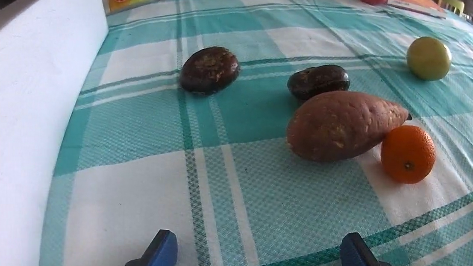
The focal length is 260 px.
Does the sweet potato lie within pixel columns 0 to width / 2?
no

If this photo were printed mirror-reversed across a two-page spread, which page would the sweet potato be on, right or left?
left

